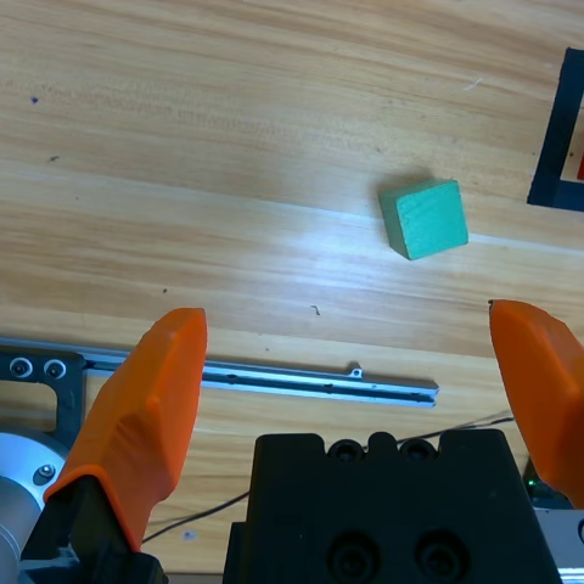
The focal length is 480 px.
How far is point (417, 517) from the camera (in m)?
0.07
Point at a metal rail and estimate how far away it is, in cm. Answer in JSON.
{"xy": [352, 386], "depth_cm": 34.5}
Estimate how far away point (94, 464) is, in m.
0.08
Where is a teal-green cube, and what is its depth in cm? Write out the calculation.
Pixel: (425, 222)
Opposite edges: (416, 184), (433, 253)
Size in pixels = sqrt((433 - 416)^2 + (253 - 184)^2) = 71 px
True size ≈ 4.3 cm
Depth = focal length * true size / size in pixels = 480 * 4.3 / 71 = 29.1 cm
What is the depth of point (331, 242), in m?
0.33
